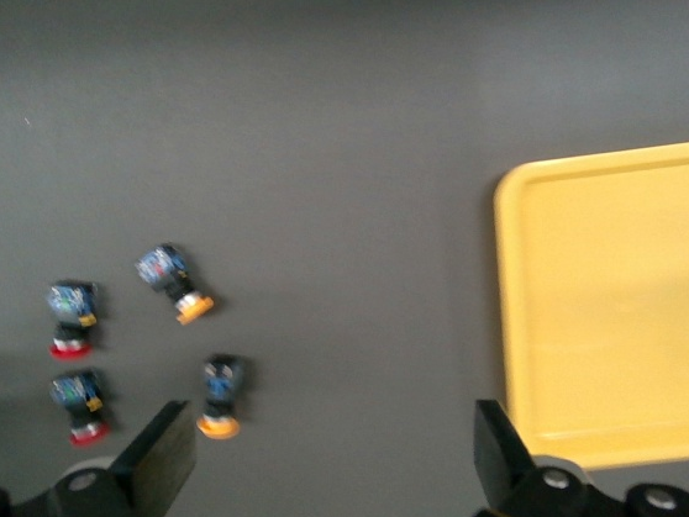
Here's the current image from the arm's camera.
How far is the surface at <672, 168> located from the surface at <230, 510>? 61.7 cm
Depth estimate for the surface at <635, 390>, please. 51.5 cm
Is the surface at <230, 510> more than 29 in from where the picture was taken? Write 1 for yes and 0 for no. 0
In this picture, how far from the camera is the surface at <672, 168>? 45.8 cm
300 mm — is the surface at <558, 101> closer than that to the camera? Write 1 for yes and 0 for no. 0
